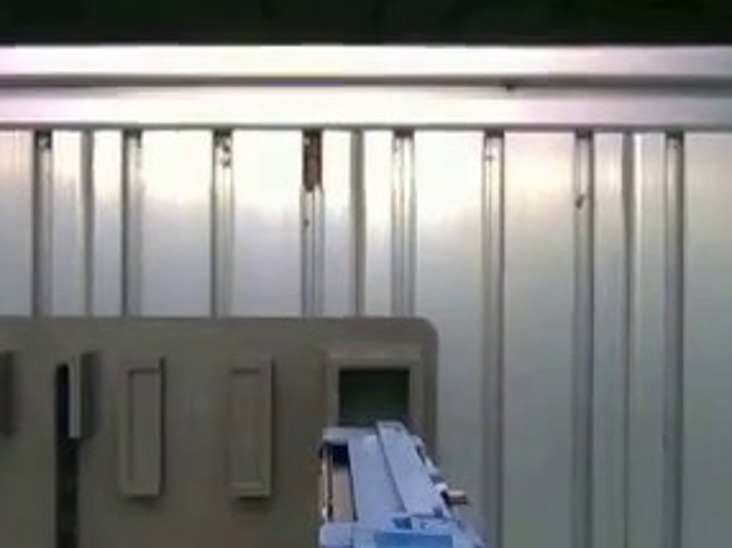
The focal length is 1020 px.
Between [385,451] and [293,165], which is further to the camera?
[293,165]

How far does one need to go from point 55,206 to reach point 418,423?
186 millimetres

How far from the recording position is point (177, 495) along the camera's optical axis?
1.434ft

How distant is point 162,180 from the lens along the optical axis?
1.470 feet

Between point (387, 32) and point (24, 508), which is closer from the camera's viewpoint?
point (24, 508)

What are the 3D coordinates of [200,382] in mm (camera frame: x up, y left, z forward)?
(-47, 71, 437)

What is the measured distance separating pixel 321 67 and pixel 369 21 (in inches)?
34.17

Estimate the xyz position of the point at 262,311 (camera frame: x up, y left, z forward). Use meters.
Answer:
(-0.016, 0.046, 0.448)

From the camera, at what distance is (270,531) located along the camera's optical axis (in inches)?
17.22

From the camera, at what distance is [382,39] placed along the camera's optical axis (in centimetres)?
128.7

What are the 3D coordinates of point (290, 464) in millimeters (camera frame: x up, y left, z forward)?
(-82, 33, 437)

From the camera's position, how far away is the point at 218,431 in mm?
437

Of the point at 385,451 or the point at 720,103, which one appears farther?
the point at 720,103

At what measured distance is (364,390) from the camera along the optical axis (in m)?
0.431

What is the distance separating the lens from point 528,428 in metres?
0.451

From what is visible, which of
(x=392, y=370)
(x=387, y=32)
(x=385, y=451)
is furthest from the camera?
(x=387, y=32)

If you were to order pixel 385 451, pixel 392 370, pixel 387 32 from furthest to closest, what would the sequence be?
pixel 387 32 > pixel 392 370 > pixel 385 451

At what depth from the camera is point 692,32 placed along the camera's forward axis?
4.251 ft

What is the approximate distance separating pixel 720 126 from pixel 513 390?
14.8 cm

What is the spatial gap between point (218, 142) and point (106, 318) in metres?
0.093

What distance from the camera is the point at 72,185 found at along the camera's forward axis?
447mm

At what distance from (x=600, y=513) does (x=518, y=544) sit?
0.039 meters

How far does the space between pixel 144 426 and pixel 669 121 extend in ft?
0.867
